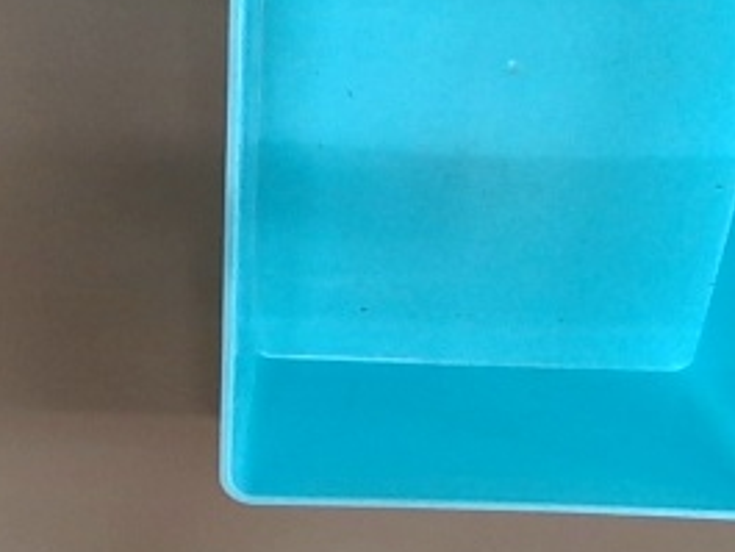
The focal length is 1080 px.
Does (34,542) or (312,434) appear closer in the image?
(312,434)

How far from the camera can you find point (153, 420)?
0.54 m

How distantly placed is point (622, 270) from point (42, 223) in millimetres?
273

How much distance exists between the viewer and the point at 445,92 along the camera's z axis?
0.48 m

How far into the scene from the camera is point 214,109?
46.9 centimetres

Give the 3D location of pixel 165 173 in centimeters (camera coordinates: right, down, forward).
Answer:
(-9.2, -4.7, 48.0)

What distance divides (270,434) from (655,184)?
0.21 m

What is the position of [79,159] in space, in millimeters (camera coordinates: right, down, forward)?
(-130, -53, 473)

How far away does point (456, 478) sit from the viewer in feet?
1.53

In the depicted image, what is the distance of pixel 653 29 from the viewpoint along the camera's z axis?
0.47 metres

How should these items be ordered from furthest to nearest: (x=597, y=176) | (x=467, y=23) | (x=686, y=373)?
1. (x=686, y=373)
2. (x=597, y=176)
3. (x=467, y=23)

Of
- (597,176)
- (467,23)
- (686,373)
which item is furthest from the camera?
(686,373)

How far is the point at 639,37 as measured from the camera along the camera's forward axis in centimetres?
47.5

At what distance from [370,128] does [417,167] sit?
2.9 centimetres

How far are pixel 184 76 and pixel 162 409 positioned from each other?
0.571 ft

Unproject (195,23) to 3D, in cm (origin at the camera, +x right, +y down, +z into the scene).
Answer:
(-7.3, -10.7, 45.0)

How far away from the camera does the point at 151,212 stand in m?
0.49

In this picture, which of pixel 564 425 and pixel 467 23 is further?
pixel 564 425

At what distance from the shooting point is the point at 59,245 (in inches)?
19.31

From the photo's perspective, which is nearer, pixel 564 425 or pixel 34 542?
pixel 564 425

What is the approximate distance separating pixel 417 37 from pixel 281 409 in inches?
6.97

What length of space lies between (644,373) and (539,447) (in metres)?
0.09

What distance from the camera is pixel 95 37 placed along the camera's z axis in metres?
0.45
